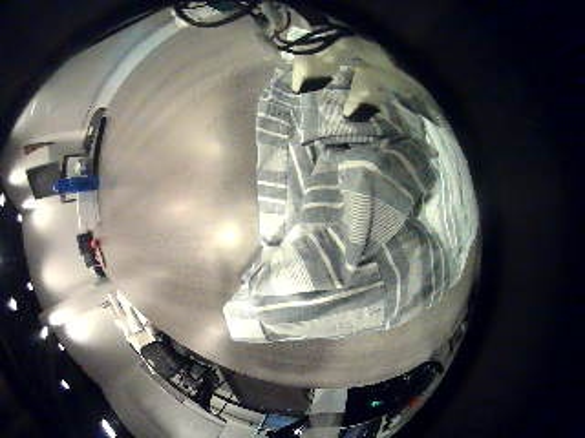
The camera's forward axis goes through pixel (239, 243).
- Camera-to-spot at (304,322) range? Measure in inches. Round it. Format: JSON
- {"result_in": 3}
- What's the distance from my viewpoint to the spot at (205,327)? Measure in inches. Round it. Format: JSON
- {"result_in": 9}
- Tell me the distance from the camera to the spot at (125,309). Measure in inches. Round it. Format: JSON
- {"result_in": 69}
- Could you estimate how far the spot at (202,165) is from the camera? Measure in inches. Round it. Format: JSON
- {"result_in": 6}
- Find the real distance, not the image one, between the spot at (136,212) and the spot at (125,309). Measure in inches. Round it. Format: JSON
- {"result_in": 100}
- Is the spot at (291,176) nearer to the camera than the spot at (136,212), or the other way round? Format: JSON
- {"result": "spot at (291,176)"}
